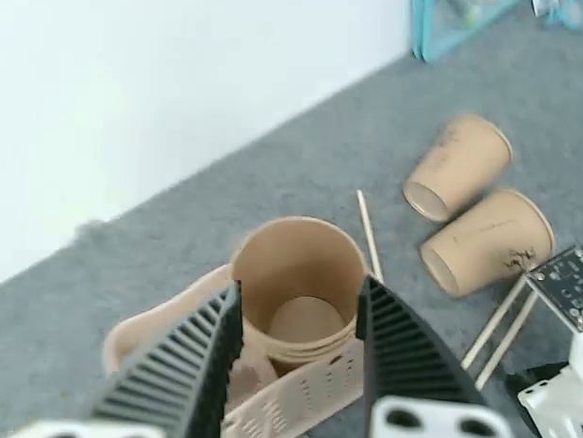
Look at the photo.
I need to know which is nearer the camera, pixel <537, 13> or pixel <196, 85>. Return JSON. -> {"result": "pixel <196, 85>"}
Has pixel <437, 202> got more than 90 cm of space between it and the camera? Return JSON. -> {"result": false}
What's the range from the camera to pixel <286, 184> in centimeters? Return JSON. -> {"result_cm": 46.1}
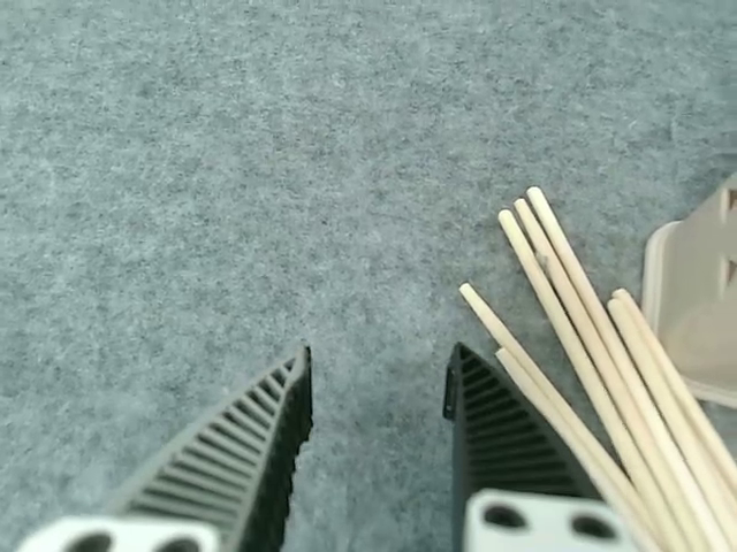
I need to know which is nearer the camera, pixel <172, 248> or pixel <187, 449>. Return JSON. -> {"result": "pixel <187, 449>"}
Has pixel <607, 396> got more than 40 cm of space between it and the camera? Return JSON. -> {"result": false}
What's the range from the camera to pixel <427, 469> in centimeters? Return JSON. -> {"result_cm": 17.7}
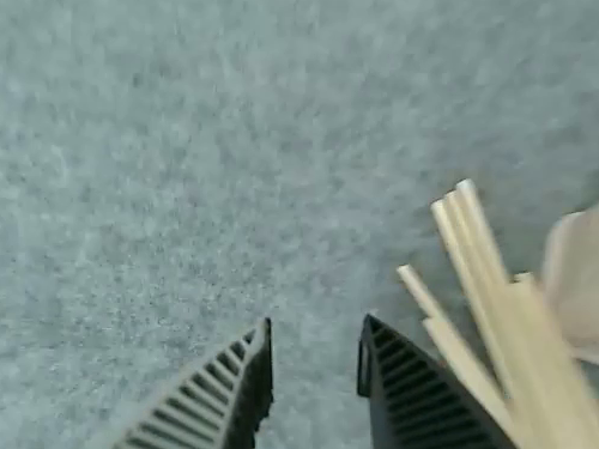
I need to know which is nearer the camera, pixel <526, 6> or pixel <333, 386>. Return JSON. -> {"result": "pixel <333, 386>"}
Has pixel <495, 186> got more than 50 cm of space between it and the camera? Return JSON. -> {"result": false}
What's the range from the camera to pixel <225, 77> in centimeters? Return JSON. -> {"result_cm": 27.0}
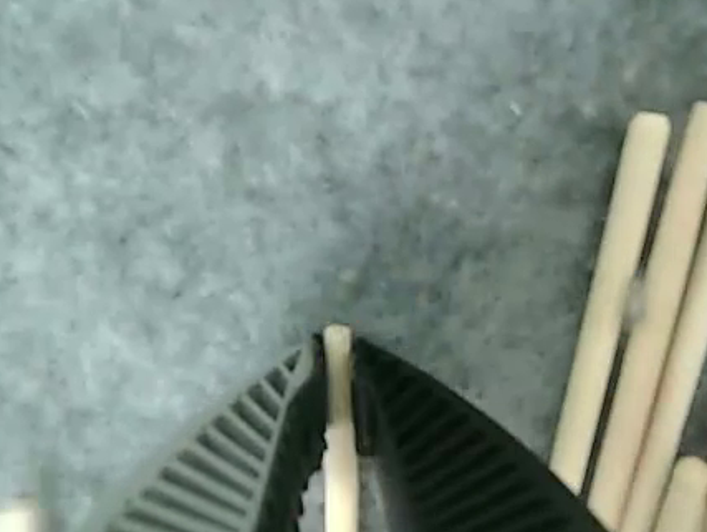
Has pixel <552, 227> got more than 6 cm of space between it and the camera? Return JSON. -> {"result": true}
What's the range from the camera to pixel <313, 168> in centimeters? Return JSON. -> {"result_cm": 12.9}
